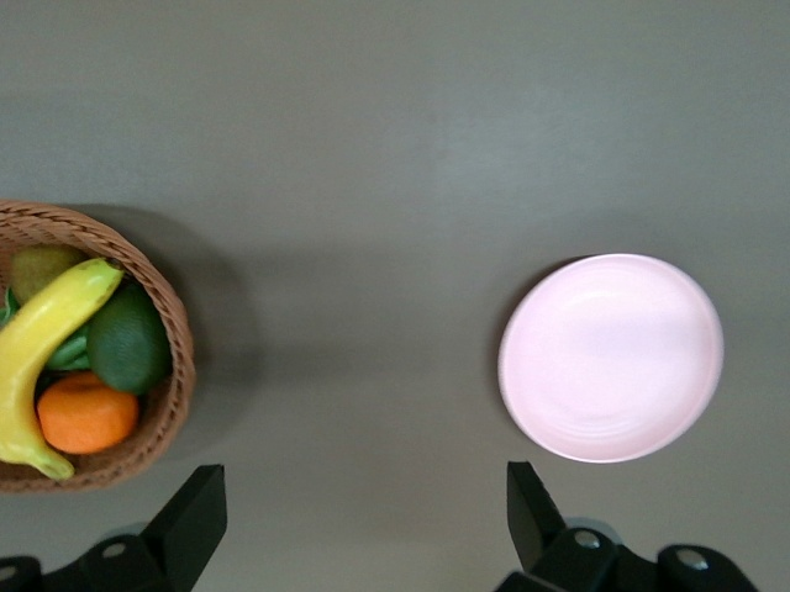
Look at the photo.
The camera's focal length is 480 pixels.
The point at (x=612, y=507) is 0.000 m above the work surface.
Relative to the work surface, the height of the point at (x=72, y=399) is 0.069 m.
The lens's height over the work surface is 0.431 m.
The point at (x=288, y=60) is 0.000 m above the work surface.
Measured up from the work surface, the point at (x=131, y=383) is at 0.072 m.
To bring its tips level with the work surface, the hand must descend 0.281 m.
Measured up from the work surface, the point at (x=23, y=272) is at 0.055 m.
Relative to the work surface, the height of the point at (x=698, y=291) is 0.022 m.
